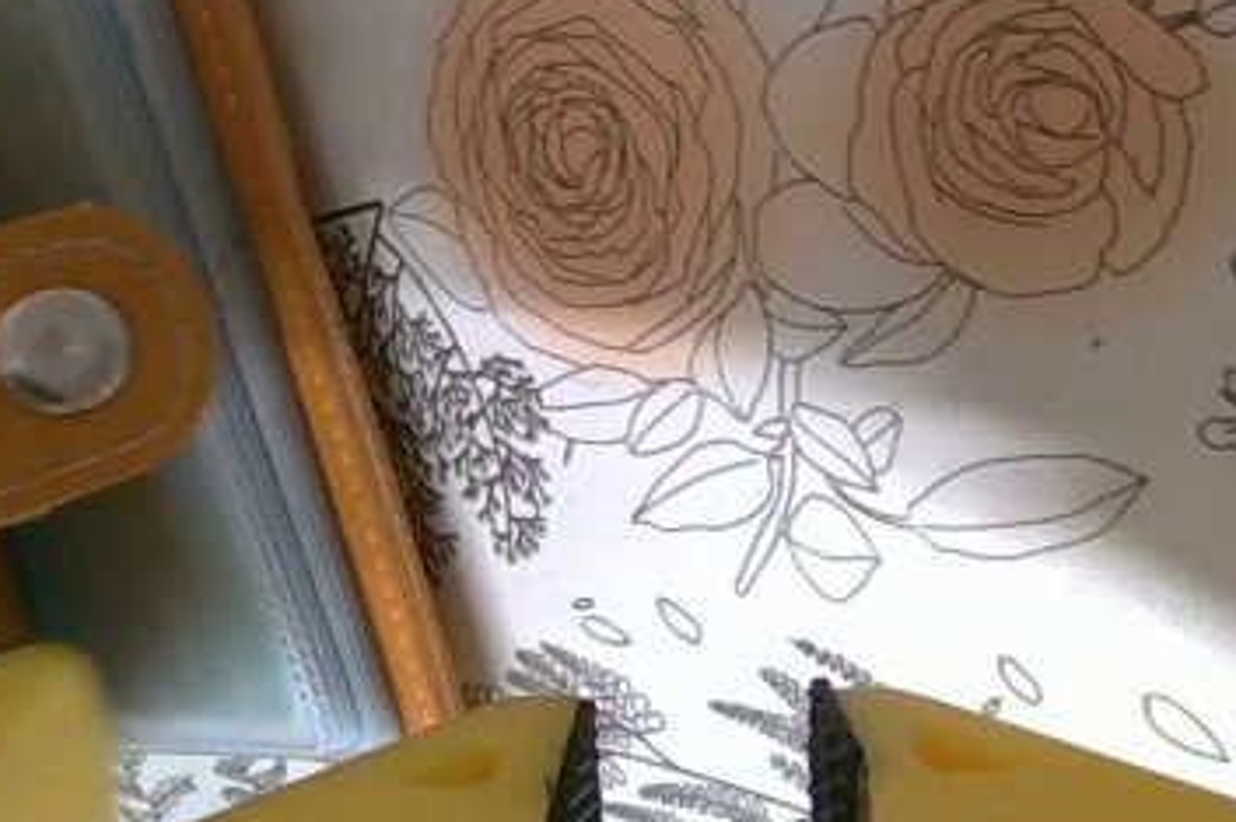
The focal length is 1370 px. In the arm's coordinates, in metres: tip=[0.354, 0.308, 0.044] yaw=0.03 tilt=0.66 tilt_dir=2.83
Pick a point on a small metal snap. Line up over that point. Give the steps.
Small metal snap: pixel (61, 355)
Spot straight below the gripper: (905, 584)
Error right in the image ≈ -0.051 m
Error up in the image ≈ 0.024 m
Image right, in the arm's axes = (cos(yaw), sin(yaw)) = (cos(0.03), sin(0.03)) = (1.000, 0.030)
Image up, in the arm's axes = (-sin(yaw), cos(yaw)) = (-0.030, 1.000)
Move = error right * image right + error up * image up = -0.051 * (1.000, 0.030) + 0.024 * (-0.030, 1.000) = (-0.052, 0.022) m
Target = tip + move = (0.354, 0.308) + (-0.052, 0.022) = (0.302, 0.330) m
Distance to move = sqrt((-0.052)^2 + 0.022^2) = 0.056 m
Lined up to begin with (within 0.02 m)? 0.056 >= 0.02, so no
